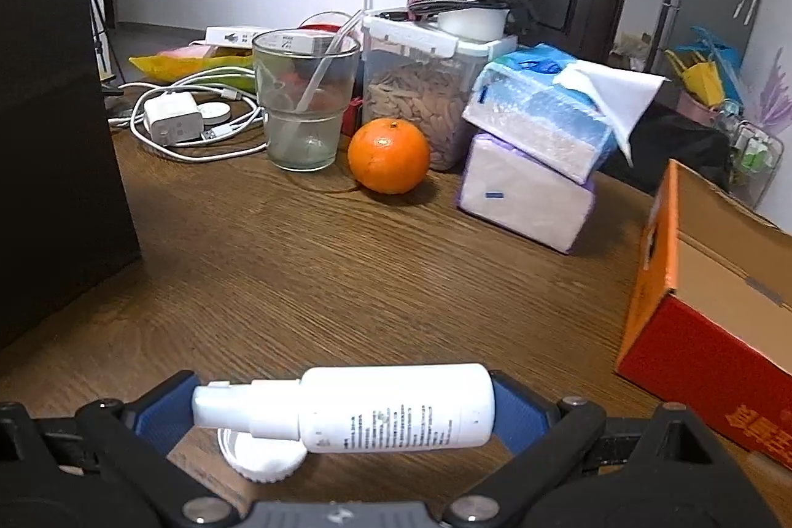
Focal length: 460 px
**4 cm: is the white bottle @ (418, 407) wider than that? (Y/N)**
N.

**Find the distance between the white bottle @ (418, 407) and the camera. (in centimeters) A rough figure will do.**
13 cm.

